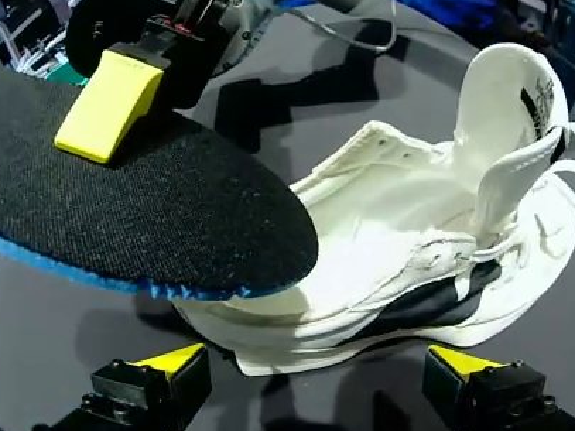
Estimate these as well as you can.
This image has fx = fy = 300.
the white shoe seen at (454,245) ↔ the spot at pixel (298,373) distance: 13.7 cm
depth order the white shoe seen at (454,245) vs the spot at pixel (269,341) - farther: The spot at pixel (269,341)
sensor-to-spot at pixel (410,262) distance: 10.4 cm
